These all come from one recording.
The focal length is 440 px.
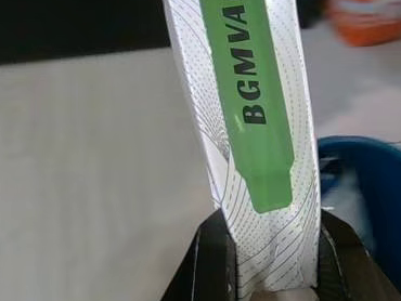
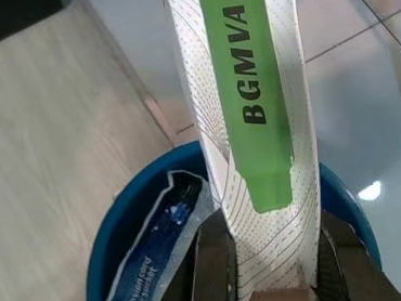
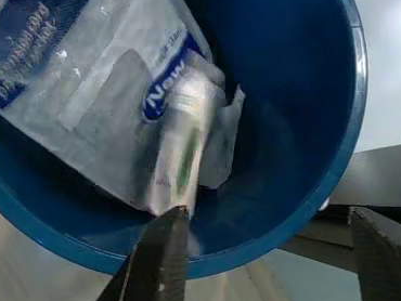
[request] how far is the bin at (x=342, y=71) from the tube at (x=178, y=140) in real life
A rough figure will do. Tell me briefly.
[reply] Around 6 inches, point to point.
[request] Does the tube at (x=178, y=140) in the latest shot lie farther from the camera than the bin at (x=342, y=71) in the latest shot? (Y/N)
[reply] Y
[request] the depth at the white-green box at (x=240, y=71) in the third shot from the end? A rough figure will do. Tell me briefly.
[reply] Somewhere near 4 inches.
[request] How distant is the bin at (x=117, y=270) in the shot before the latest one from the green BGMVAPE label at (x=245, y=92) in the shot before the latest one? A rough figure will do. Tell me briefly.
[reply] Looks like 16 inches.
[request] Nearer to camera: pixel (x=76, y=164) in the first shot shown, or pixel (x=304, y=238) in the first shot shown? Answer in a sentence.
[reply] That's pixel (x=304, y=238) in the first shot shown.
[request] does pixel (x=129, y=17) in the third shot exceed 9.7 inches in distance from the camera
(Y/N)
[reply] Y
